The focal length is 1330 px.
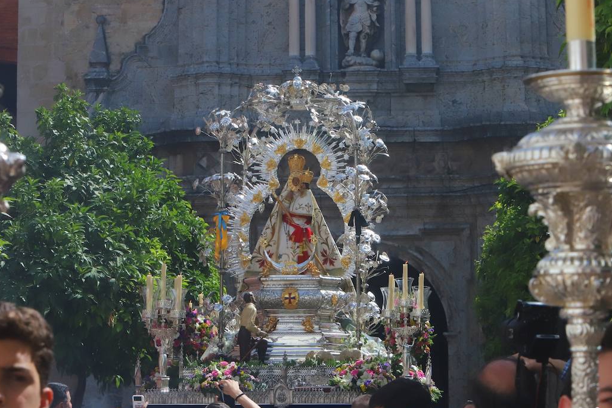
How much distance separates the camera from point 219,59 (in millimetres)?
30826

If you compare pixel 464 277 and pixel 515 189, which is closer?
pixel 515 189

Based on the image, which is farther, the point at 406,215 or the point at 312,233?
the point at 406,215

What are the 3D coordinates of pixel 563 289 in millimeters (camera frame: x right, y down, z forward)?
(667, 221, 3454)

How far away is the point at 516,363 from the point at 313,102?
35.9 ft

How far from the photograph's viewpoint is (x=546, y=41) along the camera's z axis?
31048 mm

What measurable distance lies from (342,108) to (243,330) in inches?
117

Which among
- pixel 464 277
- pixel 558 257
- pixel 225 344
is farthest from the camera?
pixel 464 277

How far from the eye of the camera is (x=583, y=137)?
3.43m

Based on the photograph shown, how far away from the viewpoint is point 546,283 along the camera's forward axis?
3.47 meters

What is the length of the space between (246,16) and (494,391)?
87.4 ft

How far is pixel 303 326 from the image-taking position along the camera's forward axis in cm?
1559

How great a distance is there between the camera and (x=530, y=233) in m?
23.5

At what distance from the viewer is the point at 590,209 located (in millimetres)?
3481

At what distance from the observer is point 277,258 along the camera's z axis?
16.1 metres

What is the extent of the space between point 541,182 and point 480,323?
82.3 ft

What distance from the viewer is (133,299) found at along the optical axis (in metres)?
23.9

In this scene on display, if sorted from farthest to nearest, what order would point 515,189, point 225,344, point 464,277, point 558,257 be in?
point 464,277, point 515,189, point 225,344, point 558,257

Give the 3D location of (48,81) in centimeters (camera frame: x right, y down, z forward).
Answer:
(-646, -308, 3321)

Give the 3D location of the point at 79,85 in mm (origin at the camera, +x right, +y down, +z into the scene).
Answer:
(-5651, -2960, 33038)

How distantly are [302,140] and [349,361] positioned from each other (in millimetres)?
3046

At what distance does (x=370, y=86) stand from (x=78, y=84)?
7.56m

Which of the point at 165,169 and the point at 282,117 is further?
the point at 165,169
